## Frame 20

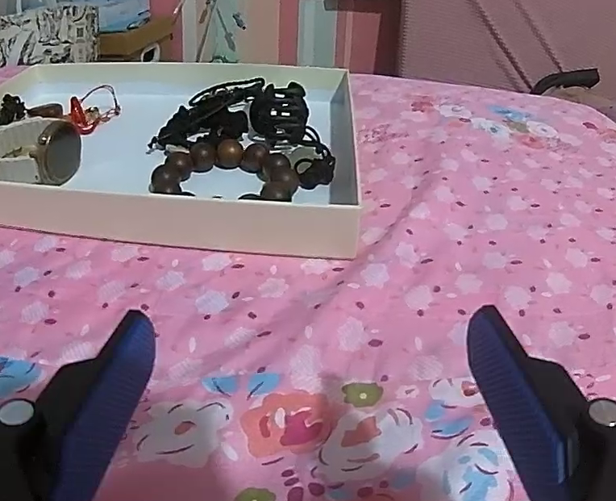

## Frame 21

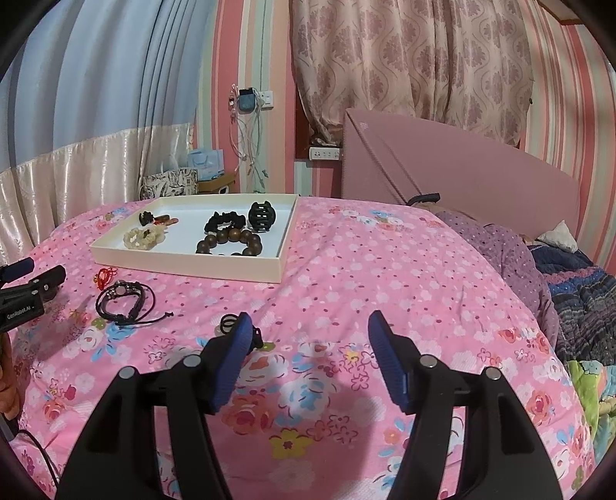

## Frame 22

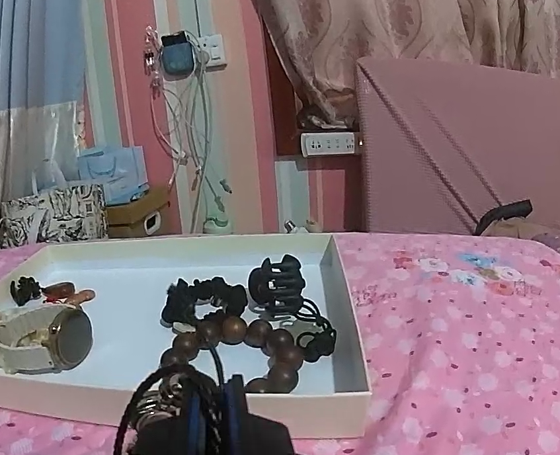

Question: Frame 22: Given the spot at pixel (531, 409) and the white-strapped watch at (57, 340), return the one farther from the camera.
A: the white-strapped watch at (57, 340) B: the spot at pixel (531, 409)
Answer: A

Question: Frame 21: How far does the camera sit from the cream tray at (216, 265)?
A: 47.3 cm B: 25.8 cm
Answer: B

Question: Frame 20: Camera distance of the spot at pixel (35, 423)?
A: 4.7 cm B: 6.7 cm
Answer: B

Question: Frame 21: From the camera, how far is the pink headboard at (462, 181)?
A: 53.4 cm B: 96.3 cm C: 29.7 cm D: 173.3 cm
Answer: B

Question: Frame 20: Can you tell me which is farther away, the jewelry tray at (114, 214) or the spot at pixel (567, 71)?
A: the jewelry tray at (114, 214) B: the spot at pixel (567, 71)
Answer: B

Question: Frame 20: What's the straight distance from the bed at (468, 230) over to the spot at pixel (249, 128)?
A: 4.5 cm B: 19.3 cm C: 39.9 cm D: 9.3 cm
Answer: B

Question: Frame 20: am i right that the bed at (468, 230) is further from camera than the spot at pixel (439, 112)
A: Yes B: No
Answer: B

